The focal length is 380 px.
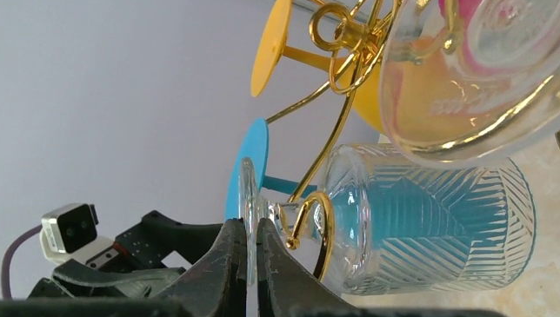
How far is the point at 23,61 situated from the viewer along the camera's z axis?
2.164 feet

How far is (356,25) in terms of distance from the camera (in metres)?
0.183

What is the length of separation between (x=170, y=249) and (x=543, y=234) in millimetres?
399

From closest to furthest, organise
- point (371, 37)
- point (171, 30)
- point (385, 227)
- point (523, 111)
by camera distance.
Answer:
point (523, 111) < point (385, 227) < point (371, 37) < point (171, 30)

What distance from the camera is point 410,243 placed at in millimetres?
134

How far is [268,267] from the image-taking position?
3.66 inches

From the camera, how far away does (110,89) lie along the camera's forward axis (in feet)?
2.297

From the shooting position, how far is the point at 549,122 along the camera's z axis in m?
0.065

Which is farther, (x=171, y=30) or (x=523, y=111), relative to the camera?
(x=171, y=30)

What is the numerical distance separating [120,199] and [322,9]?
0.626 metres

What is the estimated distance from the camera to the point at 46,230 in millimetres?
342

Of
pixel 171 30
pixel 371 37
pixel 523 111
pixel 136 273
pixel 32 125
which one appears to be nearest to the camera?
pixel 523 111

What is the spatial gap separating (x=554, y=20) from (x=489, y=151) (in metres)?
0.025

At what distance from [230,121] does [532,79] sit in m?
0.711

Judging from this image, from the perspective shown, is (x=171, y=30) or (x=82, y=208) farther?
(x=171, y=30)

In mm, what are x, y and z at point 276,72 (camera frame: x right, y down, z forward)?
(-9, -179, 794)

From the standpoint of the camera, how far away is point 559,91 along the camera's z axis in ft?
0.210

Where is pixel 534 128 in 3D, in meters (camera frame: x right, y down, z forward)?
(0.044, -0.005, 0.068)

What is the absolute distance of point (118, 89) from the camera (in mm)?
704

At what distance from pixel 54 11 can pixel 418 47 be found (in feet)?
2.527

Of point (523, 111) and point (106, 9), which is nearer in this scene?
point (523, 111)

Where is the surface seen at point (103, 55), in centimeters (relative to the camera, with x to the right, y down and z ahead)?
(-33.2, -19.5, 69.8)
